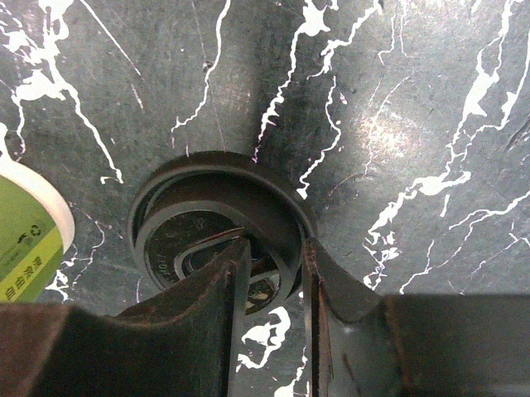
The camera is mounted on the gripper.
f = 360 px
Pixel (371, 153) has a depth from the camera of 143 mm.
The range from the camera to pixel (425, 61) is 123 mm.
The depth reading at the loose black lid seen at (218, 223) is 150 mm.
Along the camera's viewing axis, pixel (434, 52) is 121 mm out.
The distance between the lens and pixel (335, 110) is 136 mm.
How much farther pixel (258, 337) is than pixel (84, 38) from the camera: 75 mm.
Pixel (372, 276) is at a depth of 176 mm.
